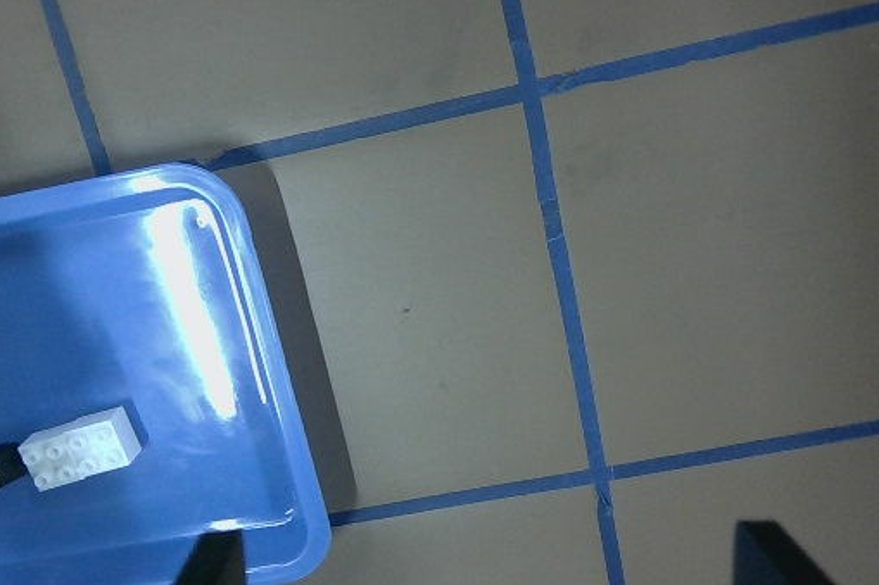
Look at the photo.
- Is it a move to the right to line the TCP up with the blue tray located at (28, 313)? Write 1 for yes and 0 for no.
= 0
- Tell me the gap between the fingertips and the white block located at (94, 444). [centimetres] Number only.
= 39.3
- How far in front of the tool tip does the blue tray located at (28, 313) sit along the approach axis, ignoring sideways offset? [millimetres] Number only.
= 326
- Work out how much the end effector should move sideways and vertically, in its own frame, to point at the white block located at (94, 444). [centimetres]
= 21.3 left and 9.3 down
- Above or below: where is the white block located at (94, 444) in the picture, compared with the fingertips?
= above
